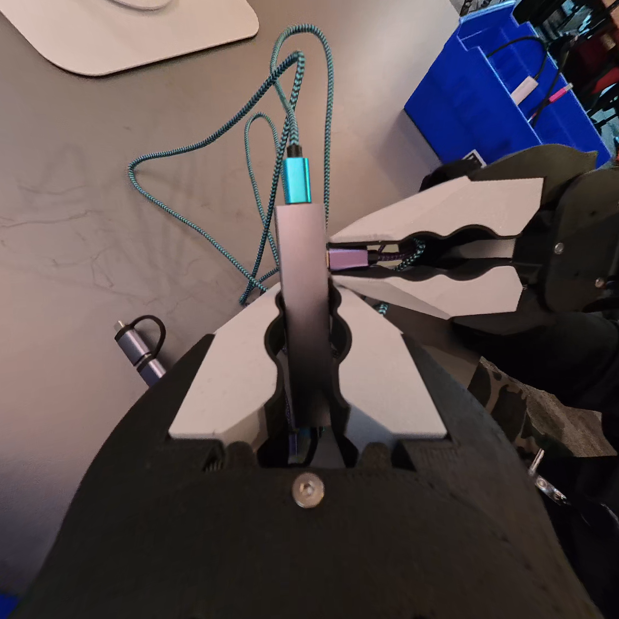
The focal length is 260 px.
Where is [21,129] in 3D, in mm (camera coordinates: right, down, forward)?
(-206, -129, 186)

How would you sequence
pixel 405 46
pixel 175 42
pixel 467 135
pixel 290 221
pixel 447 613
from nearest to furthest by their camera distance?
pixel 447 613 → pixel 290 221 → pixel 175 42 → pixel 467 135 → pixel 405 46

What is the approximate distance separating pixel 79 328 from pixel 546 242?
0.929 feet

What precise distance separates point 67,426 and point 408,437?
20.7 centimetres

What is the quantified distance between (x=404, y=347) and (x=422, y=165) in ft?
1.264

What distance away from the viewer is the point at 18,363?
160 mm

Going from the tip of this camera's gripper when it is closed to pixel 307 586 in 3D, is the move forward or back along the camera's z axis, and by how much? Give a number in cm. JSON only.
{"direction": "back", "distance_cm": 11.3}

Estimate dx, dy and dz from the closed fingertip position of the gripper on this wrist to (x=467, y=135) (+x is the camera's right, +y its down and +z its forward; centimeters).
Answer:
(21.4, -22.1, 20.1)

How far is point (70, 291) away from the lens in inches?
7.02

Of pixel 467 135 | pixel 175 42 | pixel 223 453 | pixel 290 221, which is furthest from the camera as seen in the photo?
pixel 467 135

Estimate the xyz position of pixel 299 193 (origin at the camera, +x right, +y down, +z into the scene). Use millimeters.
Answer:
(-4, -48, 108)

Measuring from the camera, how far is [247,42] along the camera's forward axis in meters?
0.290

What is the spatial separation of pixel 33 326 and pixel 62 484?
0.326ft

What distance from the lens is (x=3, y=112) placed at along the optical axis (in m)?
0.184

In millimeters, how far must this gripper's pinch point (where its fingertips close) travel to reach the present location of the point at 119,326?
140

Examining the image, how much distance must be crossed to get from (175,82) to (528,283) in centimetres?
33.0

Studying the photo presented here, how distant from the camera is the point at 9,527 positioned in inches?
5.68

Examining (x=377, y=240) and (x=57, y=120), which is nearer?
(x=377, y=240)

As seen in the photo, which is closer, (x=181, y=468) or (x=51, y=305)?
(x=181, y=468)

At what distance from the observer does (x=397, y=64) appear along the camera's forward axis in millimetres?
405

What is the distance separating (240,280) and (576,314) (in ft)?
1.194

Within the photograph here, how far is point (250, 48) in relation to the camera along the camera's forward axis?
28.9 centimetres

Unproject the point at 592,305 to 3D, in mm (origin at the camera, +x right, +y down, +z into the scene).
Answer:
(297, -5, 273)

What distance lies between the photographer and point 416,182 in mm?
362

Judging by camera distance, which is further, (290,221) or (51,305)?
(51,305)

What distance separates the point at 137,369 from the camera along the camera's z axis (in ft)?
0.573

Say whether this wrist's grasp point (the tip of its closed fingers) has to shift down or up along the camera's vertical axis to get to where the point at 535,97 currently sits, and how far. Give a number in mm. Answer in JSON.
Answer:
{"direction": "up", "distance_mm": 329}
